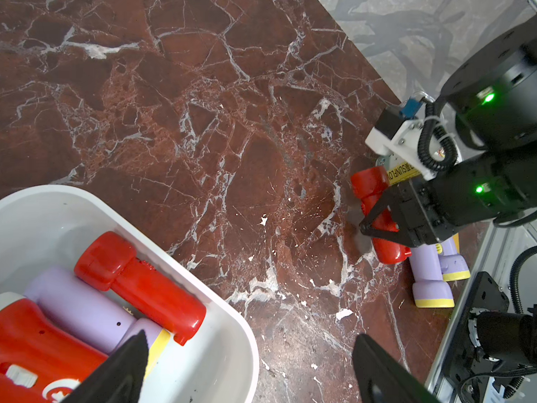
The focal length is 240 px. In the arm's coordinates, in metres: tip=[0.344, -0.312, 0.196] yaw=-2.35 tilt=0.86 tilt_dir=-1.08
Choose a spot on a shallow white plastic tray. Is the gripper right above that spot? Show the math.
Shallow white plastic tray: pixel (37, 229)
Where the gripper would land: (199, 319)
Offset right in the picture ~ -0.149 m
Offset up in the picture ~ 0.074 m
Picture right, in the arm's axes = (cos(yaw), sin(yaw)) = (cos(-2.35), sin(-2.35)) = (-0.703, -0.711)
Picture up, in the arm's axes = (-sin(yaw), cos(yaw)) = (0.711, -0.703)
Move = offset right * picture right + offset up * picture up = -0.149 * (-0.703, -0.711) + 0.074 * (0.711, -0.703) = (0.157, 0.054) m
Target = tip + move = (0.344, -0.312) + (0.157, 0.054) = (0.501, -0.258) m
Length of the move = sqrt(0.157**2 + 0.054**2) = 0.166 m
Lined up (within 0.02 m)? 0.166 >= 0.02, so no
